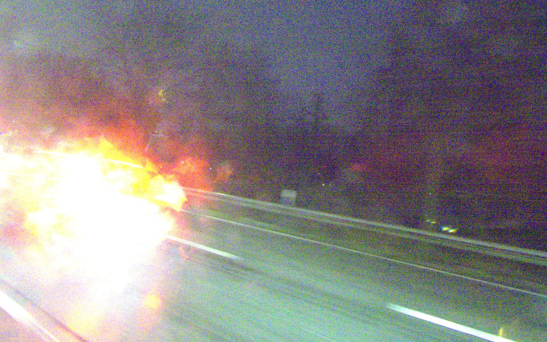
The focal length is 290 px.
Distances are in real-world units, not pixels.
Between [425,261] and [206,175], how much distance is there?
12.2 metres

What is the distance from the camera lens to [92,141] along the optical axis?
24243 mm

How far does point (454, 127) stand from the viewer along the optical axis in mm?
9708

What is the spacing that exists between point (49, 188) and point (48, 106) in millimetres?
33188

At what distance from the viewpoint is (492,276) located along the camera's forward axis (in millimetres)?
7017

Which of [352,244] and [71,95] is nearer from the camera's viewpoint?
[352,244]

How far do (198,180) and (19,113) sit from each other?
1061 inches

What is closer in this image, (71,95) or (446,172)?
(446,172)

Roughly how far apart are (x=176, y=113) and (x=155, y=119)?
472 inches

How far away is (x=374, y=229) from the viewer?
8.05 metres

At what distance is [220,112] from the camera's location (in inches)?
635

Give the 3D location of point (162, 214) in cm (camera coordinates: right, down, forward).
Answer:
(-190, 72, 496)

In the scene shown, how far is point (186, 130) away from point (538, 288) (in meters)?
19.0

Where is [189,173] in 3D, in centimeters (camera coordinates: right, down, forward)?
(-516, 15, 1795)

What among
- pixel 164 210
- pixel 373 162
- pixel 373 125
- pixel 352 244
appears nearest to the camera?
pixel 164 210

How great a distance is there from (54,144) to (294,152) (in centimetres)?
2164

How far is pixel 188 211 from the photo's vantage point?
1107 centimetres

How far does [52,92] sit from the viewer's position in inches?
1119

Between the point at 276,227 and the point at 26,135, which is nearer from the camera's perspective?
the point at 276,227

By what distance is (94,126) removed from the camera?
25496 mm

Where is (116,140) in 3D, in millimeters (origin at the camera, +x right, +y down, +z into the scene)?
(-12510, -2303, 23407)

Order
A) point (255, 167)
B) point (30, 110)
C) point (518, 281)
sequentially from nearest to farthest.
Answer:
point (518, 281)
point (255, 167)
point (30, 110)

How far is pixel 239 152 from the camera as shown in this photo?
17271 mm
